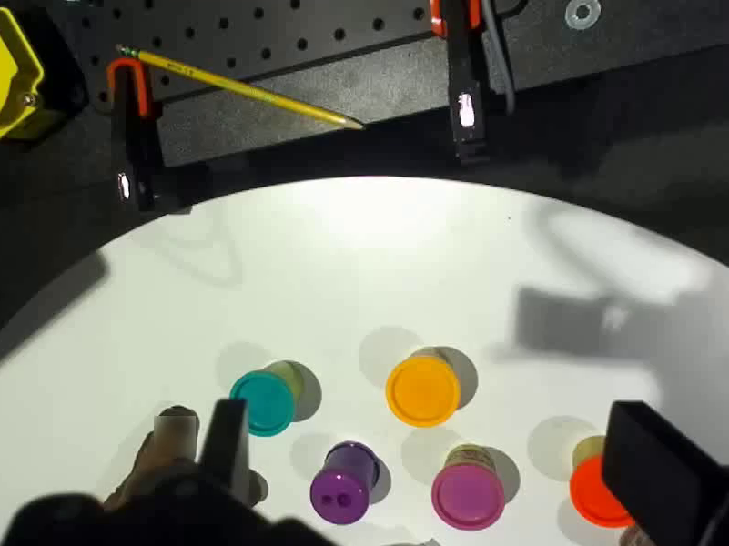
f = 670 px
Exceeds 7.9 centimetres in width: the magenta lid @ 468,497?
No.
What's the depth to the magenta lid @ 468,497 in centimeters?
47.6 centimetres.
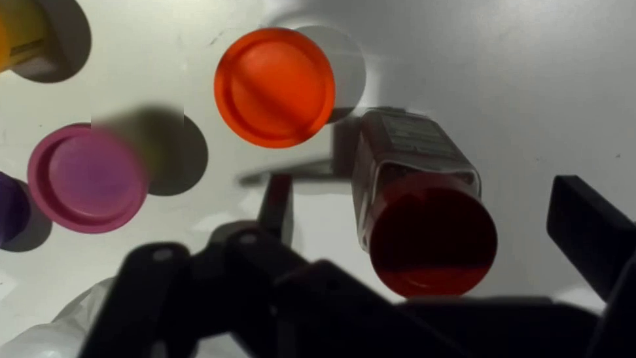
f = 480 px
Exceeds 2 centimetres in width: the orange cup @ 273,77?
Yes.
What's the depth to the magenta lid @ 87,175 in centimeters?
21.5 centimetres.
